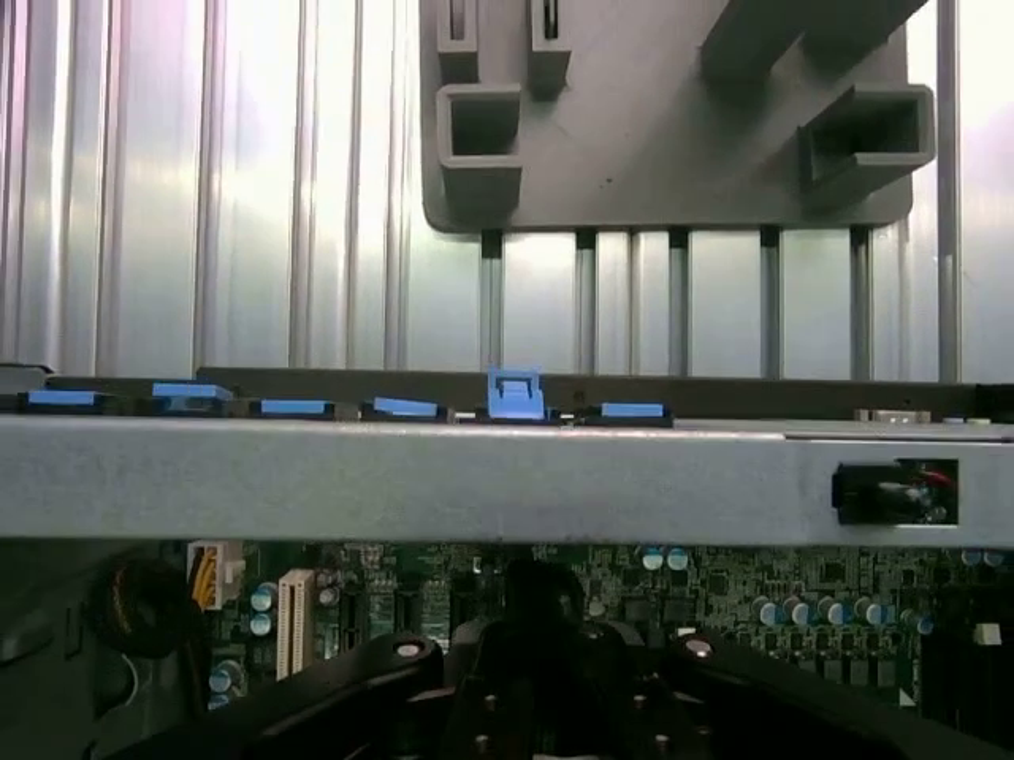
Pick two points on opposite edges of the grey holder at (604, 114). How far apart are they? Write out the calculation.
True size ≈ 19.6 cm
Edge pixels: (422, 116), (932, 116)
Apparent size = 932 - 422 = 510 px
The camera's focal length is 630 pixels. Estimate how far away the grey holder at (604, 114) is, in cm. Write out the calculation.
Depth = focal length · true size / apparent size = 630 · 19.6 / 510 = 24.2 cm
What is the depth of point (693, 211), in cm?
26.3
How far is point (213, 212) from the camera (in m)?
0.261
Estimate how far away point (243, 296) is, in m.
0.260
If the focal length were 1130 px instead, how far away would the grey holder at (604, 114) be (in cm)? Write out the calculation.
Depth = focal length · true size / apparent size = 1130 · 19.6 / 510 = 43.4 cm
